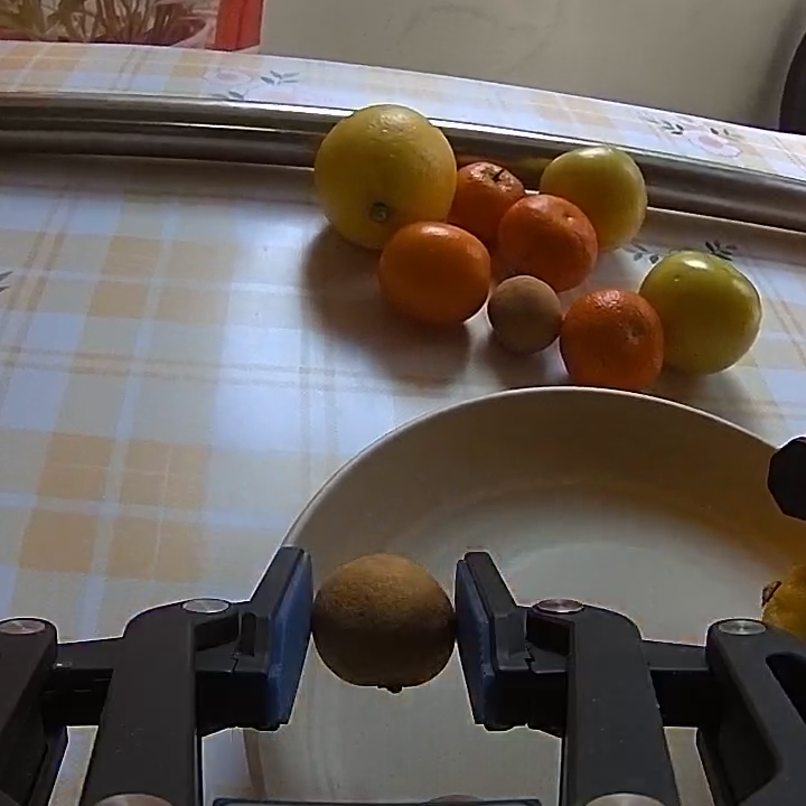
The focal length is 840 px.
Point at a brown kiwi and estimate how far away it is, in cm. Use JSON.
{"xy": [384, 621], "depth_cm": 13.0}
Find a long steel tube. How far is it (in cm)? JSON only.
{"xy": [43, 127], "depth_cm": 33.6}
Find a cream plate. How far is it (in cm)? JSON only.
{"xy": [620, 500], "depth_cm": 24.3}
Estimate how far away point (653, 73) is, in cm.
148.4
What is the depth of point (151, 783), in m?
0.065
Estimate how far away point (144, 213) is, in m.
0.326
